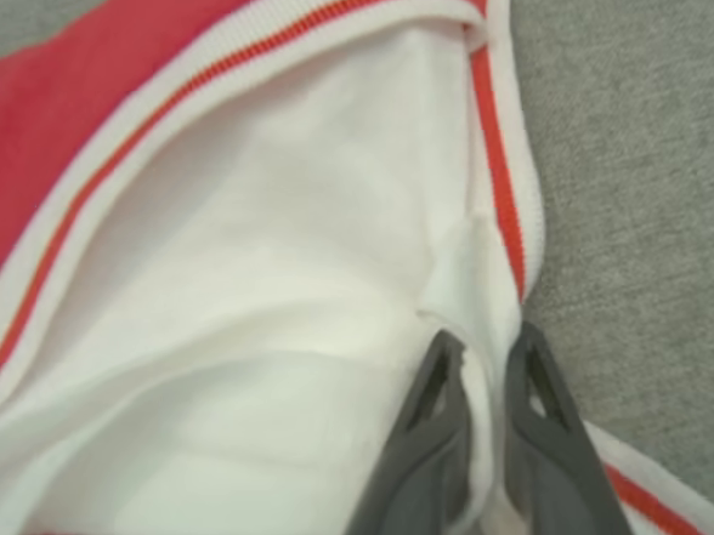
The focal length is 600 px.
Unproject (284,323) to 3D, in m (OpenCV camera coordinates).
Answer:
(-0.012, 0.010, 0.108)

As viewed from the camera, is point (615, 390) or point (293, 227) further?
point (293, 227)

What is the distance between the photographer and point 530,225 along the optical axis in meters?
0.098

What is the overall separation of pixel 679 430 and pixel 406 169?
0.208 feet

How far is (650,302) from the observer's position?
0.093 meters

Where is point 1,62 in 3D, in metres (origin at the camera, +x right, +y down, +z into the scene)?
(-0.080, -0.046, 0.150)

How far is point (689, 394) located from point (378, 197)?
0.062m

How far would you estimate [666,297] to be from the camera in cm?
9.2

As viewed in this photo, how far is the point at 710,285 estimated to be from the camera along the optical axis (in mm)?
90

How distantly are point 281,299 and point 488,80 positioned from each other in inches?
2.15

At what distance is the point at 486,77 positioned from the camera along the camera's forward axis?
109mm

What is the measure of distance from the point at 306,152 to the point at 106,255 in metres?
0.043

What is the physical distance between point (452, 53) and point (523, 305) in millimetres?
48

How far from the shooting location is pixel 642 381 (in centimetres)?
9.0

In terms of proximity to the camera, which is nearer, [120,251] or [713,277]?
[713,277]

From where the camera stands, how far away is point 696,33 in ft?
0.340

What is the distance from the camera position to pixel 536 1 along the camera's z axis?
11.6 centimetres

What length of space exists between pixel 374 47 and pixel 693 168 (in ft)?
0.200

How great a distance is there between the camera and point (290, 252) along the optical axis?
11.1 cm

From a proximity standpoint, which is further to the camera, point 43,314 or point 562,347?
point 43,314

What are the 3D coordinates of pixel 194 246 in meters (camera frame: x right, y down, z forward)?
(-0.029, -0.004, 0.117)
